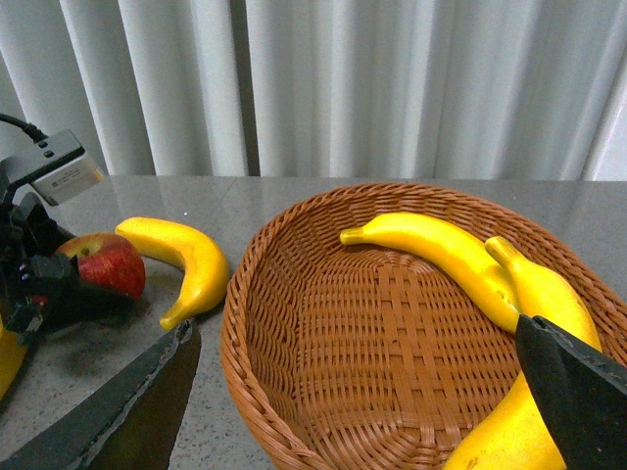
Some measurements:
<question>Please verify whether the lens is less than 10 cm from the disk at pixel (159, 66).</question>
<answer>I don't see the disk anywhere in the frame.</answer>
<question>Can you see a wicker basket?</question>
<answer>Yes.</answer>
